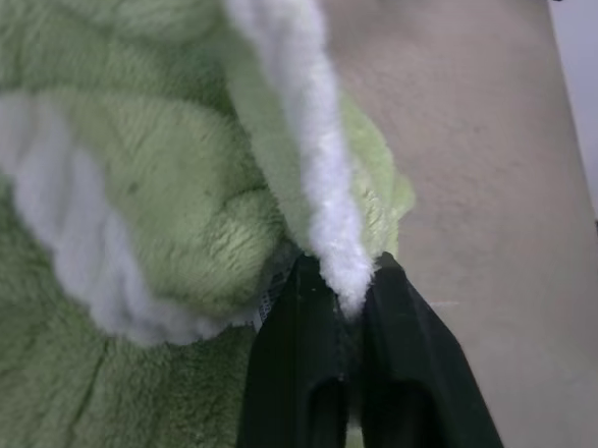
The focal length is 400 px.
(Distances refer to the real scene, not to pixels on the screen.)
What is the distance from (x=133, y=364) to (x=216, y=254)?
1.06 inches

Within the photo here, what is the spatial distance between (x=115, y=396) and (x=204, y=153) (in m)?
0.049

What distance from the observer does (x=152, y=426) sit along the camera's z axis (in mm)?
75

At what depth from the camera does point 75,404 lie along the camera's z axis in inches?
2.82

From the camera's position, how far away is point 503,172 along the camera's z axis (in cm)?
25.8

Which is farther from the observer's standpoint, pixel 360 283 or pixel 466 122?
pixel 466 122

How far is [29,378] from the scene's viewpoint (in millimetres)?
70

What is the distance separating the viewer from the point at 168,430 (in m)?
0.076

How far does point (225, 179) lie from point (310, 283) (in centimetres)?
2.7

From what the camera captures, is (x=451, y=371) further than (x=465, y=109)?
No

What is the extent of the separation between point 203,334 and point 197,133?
0.133 feet

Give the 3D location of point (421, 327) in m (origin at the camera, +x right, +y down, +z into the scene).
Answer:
(0.020, 0.017, 0.066)

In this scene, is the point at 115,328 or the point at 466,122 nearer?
the point at 115,328

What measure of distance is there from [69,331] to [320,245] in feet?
0.163

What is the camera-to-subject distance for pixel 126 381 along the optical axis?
76 millimetres

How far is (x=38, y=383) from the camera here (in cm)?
7.1

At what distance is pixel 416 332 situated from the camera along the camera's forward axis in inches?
2.55

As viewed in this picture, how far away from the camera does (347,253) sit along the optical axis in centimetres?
7.3

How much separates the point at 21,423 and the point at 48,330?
1.6 centimetres

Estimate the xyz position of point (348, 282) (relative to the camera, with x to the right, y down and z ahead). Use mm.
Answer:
(9, 10, 70)

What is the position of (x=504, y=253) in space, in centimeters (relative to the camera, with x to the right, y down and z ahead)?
(11.7, 1.7, 22.7)
